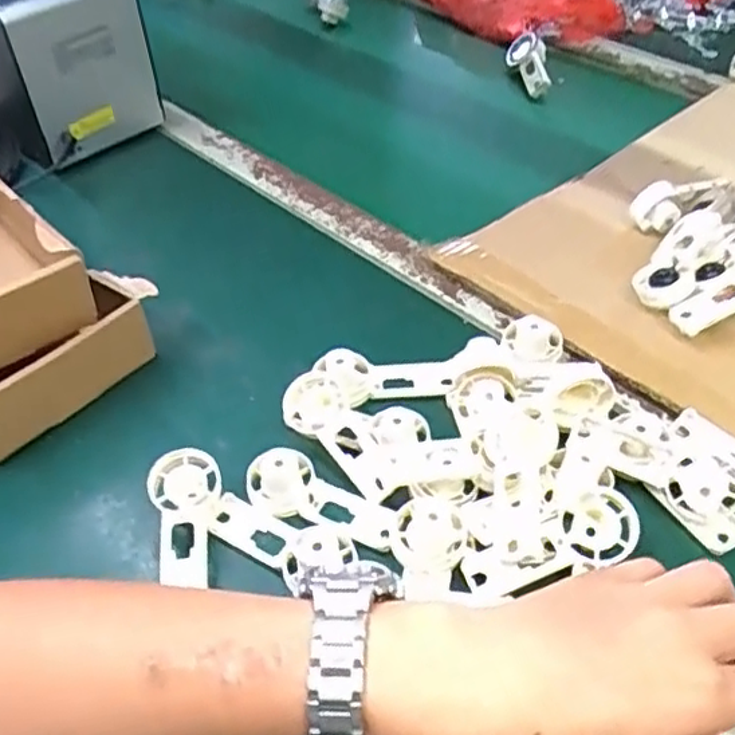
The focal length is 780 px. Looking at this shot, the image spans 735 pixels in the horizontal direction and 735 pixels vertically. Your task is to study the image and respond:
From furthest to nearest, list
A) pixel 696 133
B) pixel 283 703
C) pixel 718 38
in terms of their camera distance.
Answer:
pixel 718 38
pixel 696 133
pixel 283 703

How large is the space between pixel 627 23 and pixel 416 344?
64.3cm

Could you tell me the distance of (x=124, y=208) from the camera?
68.2 centimetres

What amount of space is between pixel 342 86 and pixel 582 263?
0.501 meters

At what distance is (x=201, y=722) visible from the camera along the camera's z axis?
302mm

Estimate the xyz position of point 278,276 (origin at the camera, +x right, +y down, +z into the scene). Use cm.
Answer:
(-6.8, -6.8, 58.9)

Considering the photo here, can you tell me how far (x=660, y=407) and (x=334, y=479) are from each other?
0.210 metres

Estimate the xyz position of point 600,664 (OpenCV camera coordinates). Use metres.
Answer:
(0.089, 0.114, 0.300)

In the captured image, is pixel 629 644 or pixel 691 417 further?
pixel 691 417

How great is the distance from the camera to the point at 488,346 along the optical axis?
0.495 meters

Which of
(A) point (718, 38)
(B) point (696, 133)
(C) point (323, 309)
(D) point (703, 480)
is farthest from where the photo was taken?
(A) point (718, 38)

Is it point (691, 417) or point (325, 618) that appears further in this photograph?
point (691, 417)

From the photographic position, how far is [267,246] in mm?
616

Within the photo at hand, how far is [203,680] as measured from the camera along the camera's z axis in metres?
0.300

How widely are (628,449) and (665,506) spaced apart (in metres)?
0.037

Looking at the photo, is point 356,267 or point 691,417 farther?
point 356,267

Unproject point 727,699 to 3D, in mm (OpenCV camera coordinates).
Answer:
(136, 126, 298)

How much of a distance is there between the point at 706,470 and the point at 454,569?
0.148 metres

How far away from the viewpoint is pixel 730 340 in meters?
0.539

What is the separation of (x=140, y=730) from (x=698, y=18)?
99.8 centimetres

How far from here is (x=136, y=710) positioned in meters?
0.303

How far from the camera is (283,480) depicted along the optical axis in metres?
0.439

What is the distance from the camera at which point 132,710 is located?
11.94 inches
